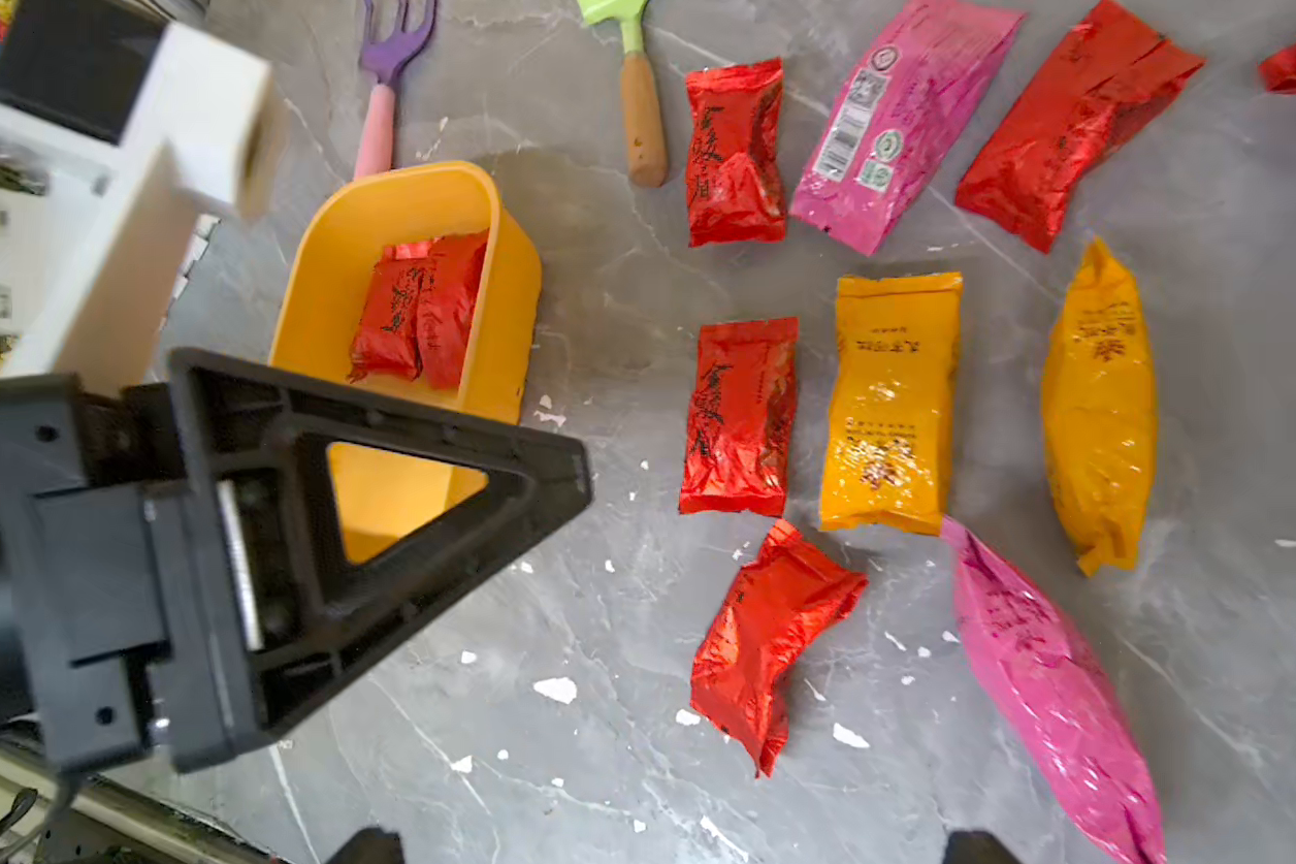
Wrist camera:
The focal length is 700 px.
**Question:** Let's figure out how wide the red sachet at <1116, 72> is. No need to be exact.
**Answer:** Approximately 5 cm

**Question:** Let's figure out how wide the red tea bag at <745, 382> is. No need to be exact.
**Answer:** Approximately 5 cm

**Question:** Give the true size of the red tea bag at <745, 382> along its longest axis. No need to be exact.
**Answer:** Approximately 9 cm

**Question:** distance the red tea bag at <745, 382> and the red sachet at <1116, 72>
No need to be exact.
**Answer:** Approximately 20 cm

